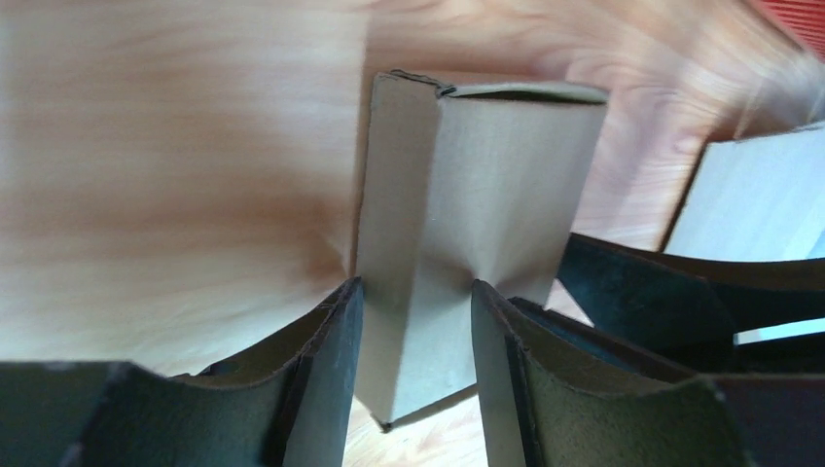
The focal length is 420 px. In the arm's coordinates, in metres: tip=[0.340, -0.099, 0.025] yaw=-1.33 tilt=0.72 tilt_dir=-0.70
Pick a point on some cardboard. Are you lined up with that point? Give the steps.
Cardboard: pixel (483, 145)
Going straight down, the gripper lands at: (416, 286)
Error right in the image ~ 0.017 m
Error up in the image ~ 0.051 m
Image right, in the arm's axes = (cos(yaw), sin(yaw)) = (cos(-1.33), sin(-1.33)) = (0.238, -0.971)
Image up, in the arm's axes = (-sin(yaw), cos(yaw)) = (0.971, 0.238)
Move = error right * image right + error up * image up = 0.017 * (0.238, -0.971) + 0.051 * (0.971, 0.238) = (0.054, -0.004) m
Goal = tip + move = (0.340, -0.099) + (0.054, -0.004) = (0.394, -0.103) m
Length of the move = sqrt(0.054**2 + (-0.004)**2) = 0.054 m
Lined up (within 0.02 m)? 0.054 >= 0.02, so no
